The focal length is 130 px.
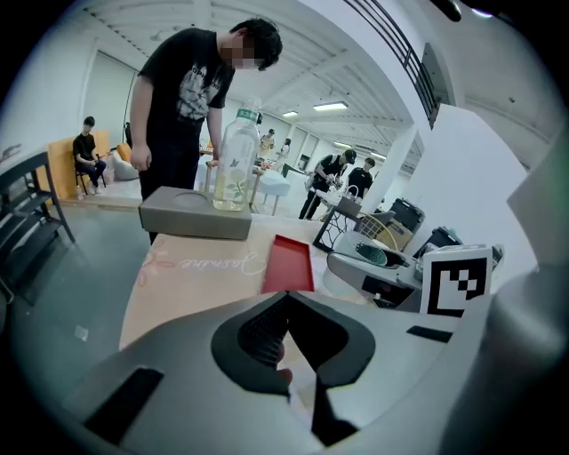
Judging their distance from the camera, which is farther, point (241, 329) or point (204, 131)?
point (204, 131)

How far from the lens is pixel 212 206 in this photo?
0.28 m

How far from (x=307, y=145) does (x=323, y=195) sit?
13.397ft

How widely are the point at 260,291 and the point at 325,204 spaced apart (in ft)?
6.15

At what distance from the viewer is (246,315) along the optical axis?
0.228 feet

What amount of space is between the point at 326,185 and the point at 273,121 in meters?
4.22

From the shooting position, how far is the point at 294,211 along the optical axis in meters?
2.95

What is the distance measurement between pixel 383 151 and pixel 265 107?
4.58 metres

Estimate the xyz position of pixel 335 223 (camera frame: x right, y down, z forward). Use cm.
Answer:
(16.3, -1.0, 42.0)

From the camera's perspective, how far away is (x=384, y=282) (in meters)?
0.12

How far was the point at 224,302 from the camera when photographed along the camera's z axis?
0.18m

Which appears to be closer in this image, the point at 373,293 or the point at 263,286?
the point at 373,293

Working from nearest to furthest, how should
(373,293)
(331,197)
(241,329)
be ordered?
(241,329) < (373,293) < (331,197)

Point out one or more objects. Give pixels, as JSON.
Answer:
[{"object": "person", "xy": [192, 97]}]

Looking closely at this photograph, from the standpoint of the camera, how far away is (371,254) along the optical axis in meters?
0.20

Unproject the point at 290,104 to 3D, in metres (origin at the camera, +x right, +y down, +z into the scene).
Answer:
(0.157, -4.082, 3.553)

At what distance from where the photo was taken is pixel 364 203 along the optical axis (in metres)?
2.22

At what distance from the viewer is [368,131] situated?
10.518ft
